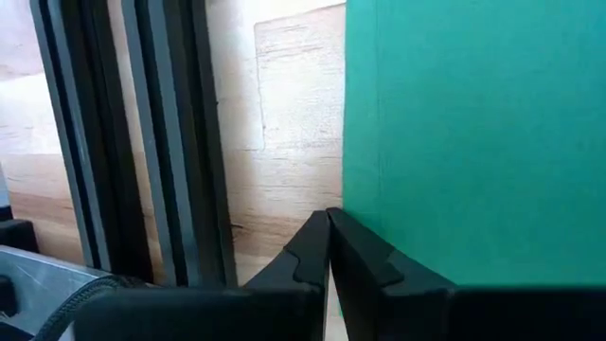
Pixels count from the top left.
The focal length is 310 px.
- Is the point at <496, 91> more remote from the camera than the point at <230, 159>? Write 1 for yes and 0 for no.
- 0
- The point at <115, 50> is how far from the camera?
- 123 millimetres.
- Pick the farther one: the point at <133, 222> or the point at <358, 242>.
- The point at <133, 222>.
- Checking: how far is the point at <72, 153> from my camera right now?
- 133 millimetres.
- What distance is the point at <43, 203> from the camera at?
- 176 millimetres.
